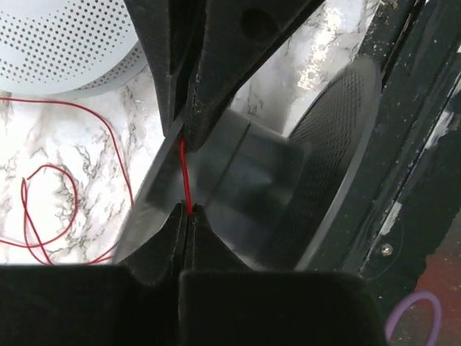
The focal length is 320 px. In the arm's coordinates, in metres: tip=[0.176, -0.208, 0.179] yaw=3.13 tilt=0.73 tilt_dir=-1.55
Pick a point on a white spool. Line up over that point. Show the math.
White spool: pixel (59, 39)
Where the gripper would land: (193, 200)
Gap right in the image ≈ -0.102 m
Gap up in the image ≈ 0.104 m
Image right, in the arm's axes = (cos(yaw), sin(yaw)) = (cos(3.13), sin(3.13)) = (-1.000, 0.012)
Image up, in the arm's axes = (-sin(yaw), cos(yaw)) = (-0.012, -1.000)
Move = gap right · image right + gap up · image up = -0.102 · (-1.000, 0.012) + 0.104 · (-0.012, -1.000) = (0.101, -0.105) m
Target = tip + move = (0.176, -0.208) + (0.101, -0.105) = (0.277, -0.313) m
Distance to move = √(0.101² + (-0.105)²) = 0.146 m
Already lined up (within 0.02 m)? 0.146 ≥ 0.02, so no
